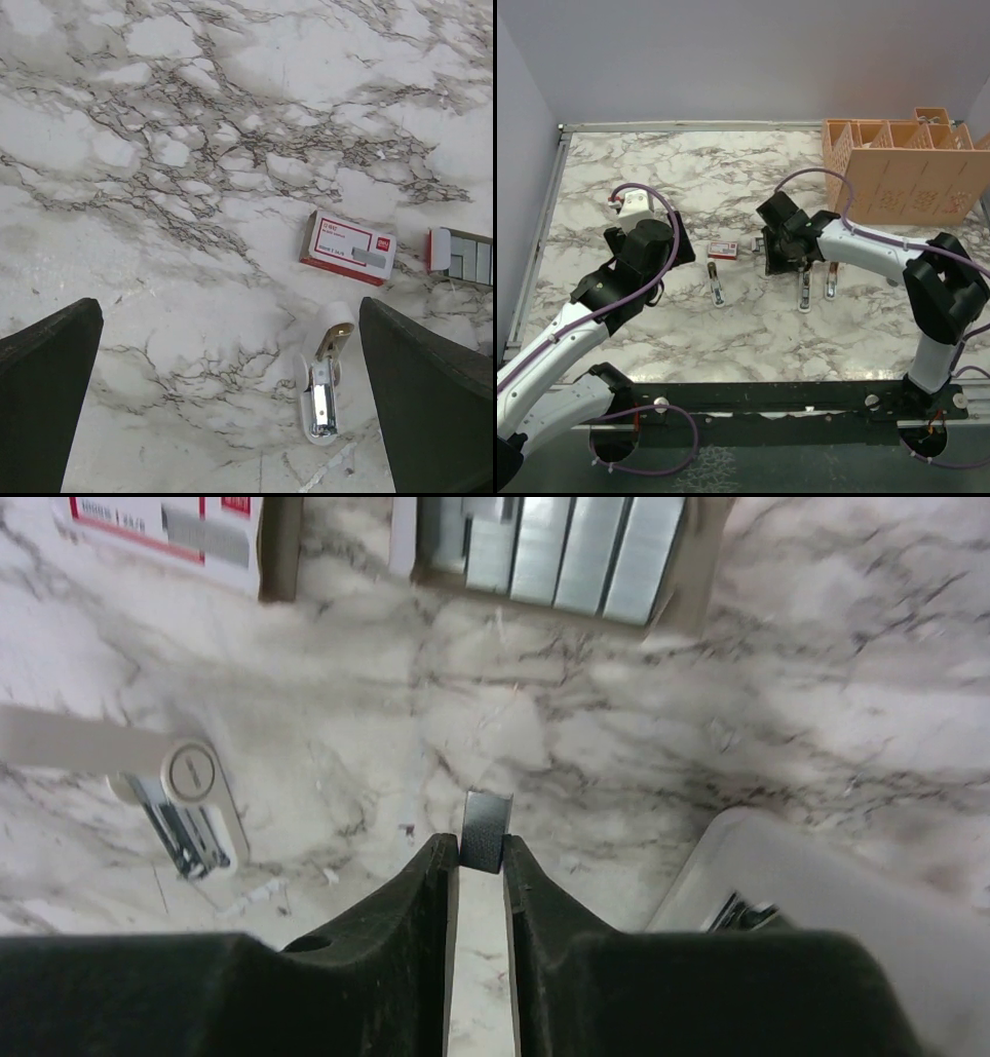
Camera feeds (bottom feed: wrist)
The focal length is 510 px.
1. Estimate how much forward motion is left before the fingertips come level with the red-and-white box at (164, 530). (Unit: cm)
around 7 cm
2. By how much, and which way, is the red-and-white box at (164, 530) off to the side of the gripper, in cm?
left 9 cm
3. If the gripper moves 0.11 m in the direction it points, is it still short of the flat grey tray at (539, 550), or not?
nope
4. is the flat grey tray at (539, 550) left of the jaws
nope
